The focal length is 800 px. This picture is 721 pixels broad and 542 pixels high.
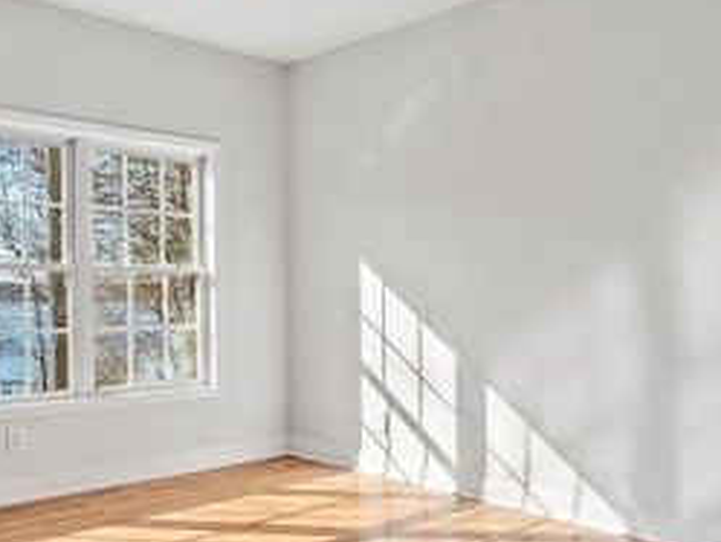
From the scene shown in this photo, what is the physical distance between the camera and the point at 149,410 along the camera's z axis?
4.91 metres

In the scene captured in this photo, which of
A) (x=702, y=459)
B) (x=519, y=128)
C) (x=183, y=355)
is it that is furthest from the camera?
(x=183, y=355)

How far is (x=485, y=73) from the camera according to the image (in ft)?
15.2

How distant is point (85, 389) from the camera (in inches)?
183

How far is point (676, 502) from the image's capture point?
385cm

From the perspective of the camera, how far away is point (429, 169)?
193 inches

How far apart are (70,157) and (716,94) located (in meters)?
3.41

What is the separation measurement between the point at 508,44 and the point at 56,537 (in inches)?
136

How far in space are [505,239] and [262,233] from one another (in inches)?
72.2

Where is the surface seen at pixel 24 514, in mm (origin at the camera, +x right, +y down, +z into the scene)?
(-1789, 1292, 4023)

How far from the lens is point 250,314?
5526mm

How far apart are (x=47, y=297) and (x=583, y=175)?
3.04 meters

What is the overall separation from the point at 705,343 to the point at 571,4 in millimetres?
1800

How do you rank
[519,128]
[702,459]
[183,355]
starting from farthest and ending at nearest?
[183,355] → [519,128] → [702,459]

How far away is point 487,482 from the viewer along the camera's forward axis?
4.56 meters

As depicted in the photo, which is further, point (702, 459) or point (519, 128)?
point (519, 128)

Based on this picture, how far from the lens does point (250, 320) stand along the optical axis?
552 centimetres

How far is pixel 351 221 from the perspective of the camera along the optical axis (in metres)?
5.36

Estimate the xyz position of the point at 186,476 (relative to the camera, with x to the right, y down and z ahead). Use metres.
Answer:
(-1.12, 1.31, 4.94)

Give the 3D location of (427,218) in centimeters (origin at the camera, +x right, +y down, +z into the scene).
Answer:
(36, -30, 492)

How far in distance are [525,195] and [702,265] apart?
987 mm

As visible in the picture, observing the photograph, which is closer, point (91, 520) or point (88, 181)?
point (91, 520)
